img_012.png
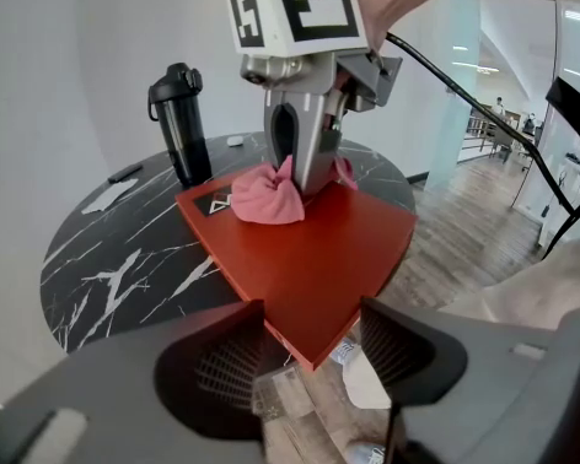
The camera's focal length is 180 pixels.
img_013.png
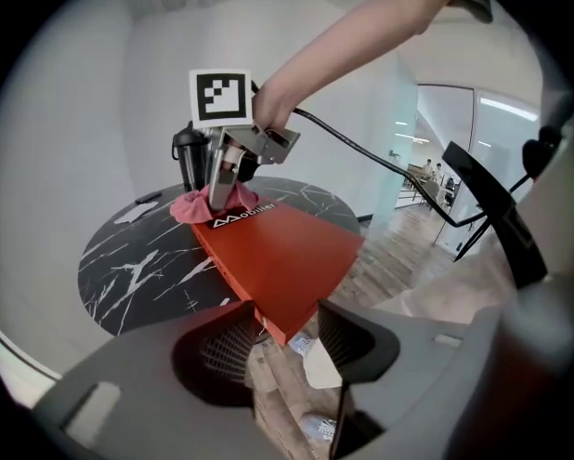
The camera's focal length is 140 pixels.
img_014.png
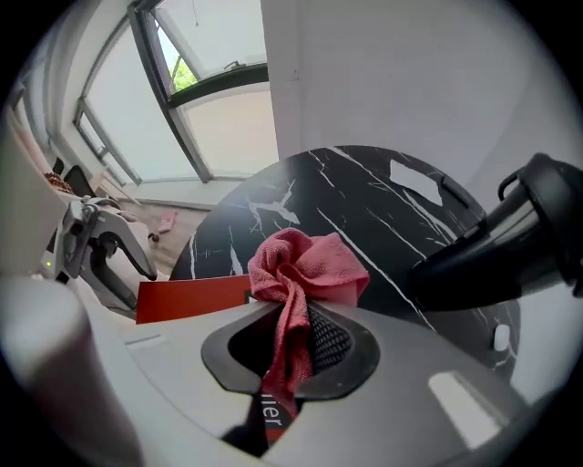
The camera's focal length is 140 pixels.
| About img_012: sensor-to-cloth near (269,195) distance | 15.4 cm |
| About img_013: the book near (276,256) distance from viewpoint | 13.3 cm |
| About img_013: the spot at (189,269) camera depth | 16.4 cm |
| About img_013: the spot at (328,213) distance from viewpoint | 34.1 cm |
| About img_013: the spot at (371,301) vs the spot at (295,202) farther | The spot at (371,301) |
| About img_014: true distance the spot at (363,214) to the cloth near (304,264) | 14.8 cm |
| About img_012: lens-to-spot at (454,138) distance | 122.7 cm |
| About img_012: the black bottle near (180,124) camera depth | 26.7 cm |
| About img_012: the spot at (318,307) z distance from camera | 11.0 cm |
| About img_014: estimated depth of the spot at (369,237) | 17.8 cm |
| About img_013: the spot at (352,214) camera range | 34.7 cm |
